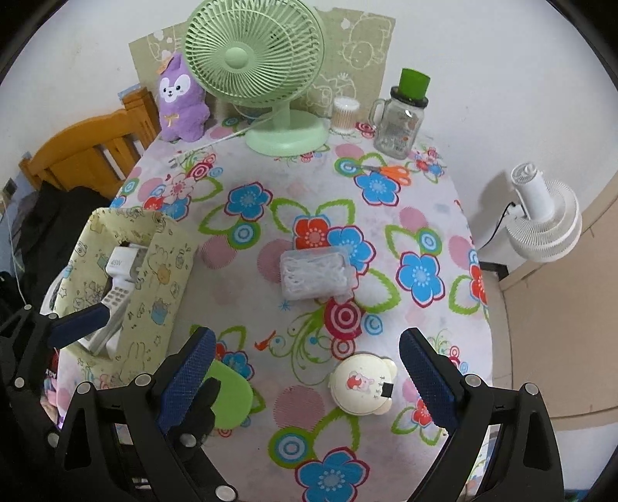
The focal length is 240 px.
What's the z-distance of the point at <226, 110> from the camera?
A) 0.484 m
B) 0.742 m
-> A)
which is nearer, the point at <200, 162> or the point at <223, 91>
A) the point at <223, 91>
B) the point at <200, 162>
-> A)
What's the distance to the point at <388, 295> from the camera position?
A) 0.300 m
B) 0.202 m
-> A)
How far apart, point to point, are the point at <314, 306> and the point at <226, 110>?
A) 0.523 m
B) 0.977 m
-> A)
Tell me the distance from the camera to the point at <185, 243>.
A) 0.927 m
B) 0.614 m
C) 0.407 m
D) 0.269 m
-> D)
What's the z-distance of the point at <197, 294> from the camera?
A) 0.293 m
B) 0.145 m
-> A)
